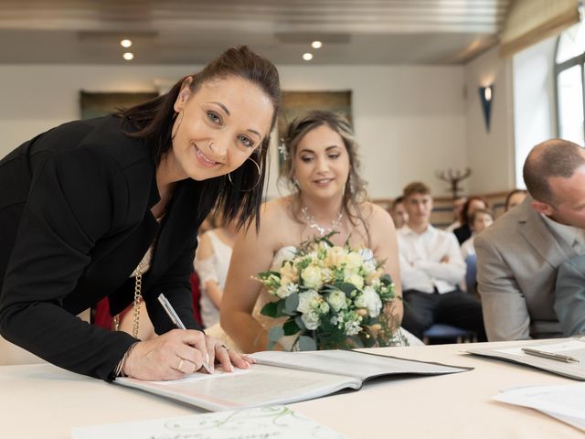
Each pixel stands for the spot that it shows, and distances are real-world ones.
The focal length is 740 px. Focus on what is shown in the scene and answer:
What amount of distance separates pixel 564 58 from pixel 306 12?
3.56m

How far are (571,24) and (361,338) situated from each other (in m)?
7.45

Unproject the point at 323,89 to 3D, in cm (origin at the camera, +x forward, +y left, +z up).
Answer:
(1173, -49, 207)

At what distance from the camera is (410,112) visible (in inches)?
473

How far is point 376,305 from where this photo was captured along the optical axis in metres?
2.17

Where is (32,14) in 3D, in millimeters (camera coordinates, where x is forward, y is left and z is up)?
(9172, 3233, 2552)

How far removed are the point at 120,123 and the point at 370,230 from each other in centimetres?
166

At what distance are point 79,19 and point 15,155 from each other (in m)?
8.16

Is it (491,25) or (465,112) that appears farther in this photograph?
(465,112)

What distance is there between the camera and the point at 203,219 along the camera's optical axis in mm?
1917

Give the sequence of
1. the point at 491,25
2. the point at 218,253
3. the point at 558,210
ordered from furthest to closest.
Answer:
1. the point at 491,25
2. the point at 218,253
3. the point at 558,210

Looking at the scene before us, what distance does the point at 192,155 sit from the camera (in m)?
1.68

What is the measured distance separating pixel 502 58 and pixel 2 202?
992cm

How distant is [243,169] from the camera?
196 cm

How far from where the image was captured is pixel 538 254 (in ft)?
8.95

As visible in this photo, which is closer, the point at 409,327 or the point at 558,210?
the point at 558,210

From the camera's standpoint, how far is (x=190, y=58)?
11078 mm

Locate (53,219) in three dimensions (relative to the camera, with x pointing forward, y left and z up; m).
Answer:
(1.40, 0.45, 0.00)

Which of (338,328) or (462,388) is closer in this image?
(462,388)

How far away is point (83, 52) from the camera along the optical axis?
10.5 metres

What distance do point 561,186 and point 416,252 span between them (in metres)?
3.95

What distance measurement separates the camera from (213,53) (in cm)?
1077

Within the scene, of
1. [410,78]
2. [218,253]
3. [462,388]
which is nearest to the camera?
[462,388]
